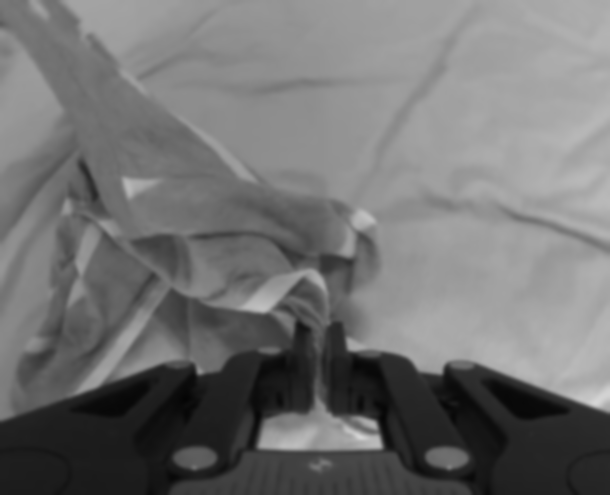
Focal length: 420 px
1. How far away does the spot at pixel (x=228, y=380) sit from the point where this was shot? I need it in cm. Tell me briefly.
Estimated at 8.3 centimeters.
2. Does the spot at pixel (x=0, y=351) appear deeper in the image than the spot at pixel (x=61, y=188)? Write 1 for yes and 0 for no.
0
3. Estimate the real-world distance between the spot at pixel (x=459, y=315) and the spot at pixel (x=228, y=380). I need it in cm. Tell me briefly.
About 20.0 centimeters apart.
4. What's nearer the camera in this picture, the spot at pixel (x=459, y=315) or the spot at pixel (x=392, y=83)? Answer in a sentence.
It's the spot at pixel (x=459, y=315).
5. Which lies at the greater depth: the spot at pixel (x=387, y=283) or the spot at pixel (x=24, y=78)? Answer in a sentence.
The spot at pixel (x=24, y=78) sits farther back.
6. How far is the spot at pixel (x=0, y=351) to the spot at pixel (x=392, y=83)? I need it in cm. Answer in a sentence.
The distance is about 41.2 centimeters.
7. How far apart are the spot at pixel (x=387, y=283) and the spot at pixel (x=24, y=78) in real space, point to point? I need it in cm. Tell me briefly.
50.2 centimeters
